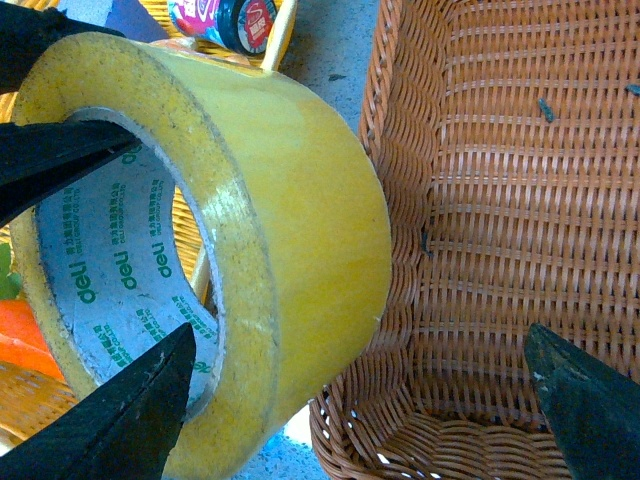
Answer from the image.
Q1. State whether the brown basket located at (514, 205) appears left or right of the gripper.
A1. right

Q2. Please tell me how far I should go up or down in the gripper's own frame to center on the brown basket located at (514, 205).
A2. 2.3 centimeters down

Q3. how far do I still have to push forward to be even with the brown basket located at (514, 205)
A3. 12.9 centimeters

